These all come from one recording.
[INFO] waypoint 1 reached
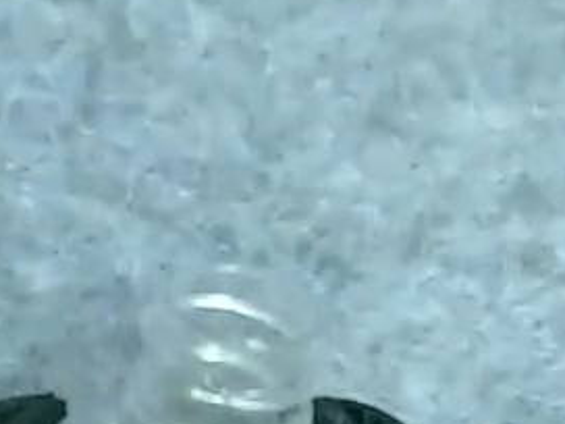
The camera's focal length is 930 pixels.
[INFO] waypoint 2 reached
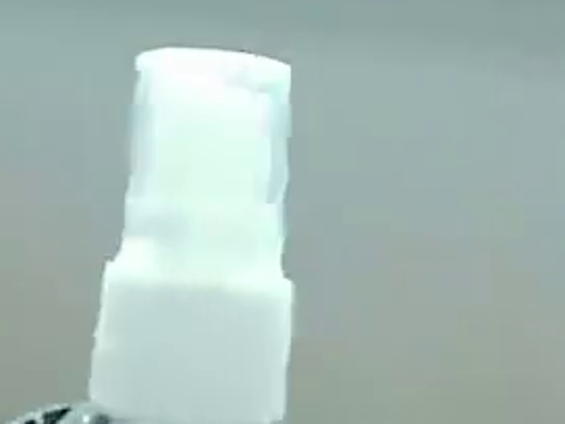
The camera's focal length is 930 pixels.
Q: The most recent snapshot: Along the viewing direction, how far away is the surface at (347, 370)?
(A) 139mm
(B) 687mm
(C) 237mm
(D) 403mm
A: (D) 403mm
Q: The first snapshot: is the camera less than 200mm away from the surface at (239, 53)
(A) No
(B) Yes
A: (B) Yes
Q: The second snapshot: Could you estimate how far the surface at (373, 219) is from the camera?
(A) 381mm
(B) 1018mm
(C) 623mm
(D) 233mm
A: (A) 381mm
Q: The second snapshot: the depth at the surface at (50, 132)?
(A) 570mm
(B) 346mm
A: (B) 346mm
